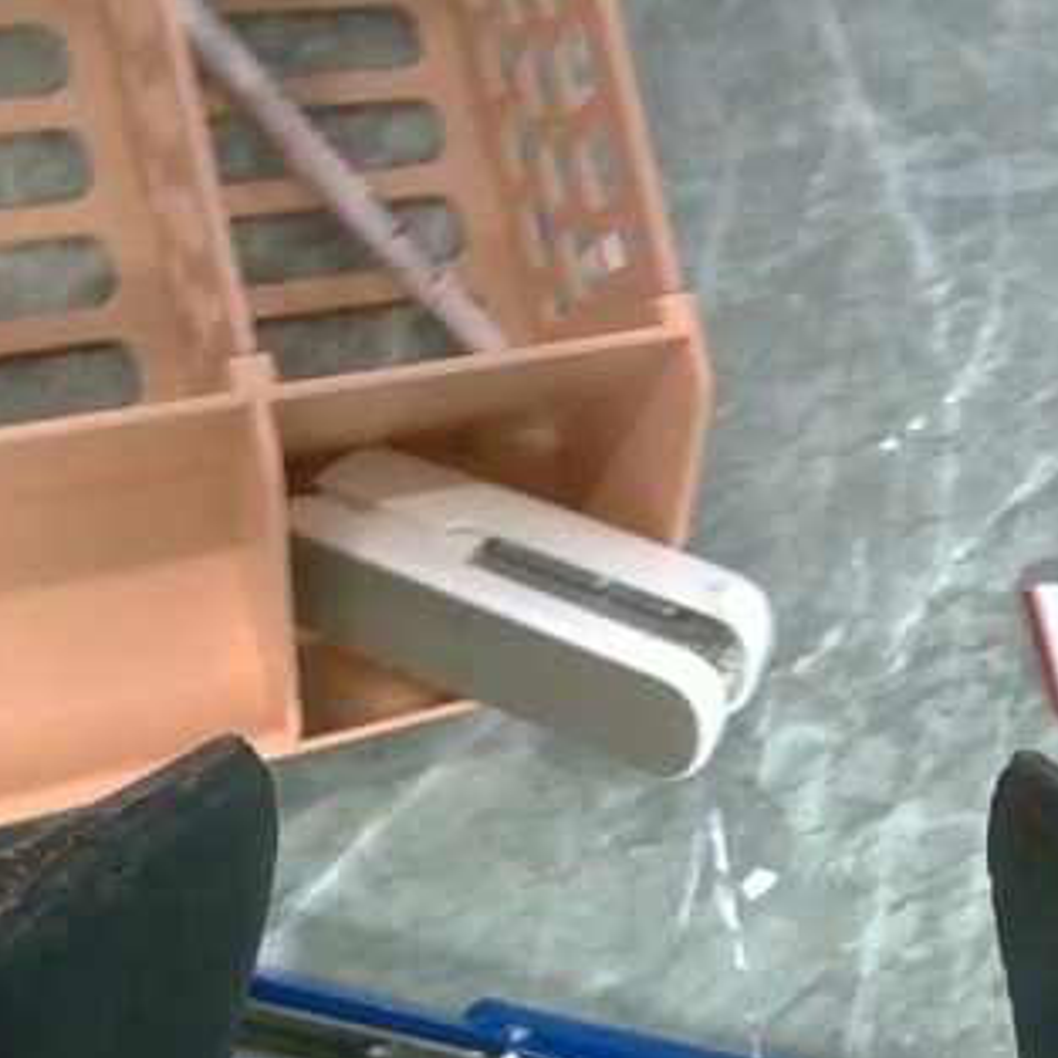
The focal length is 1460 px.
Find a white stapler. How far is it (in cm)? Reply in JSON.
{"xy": [485, 589], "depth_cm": 28.7}
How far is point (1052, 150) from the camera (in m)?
0.425
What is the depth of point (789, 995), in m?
0.370
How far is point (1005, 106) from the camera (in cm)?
42.0
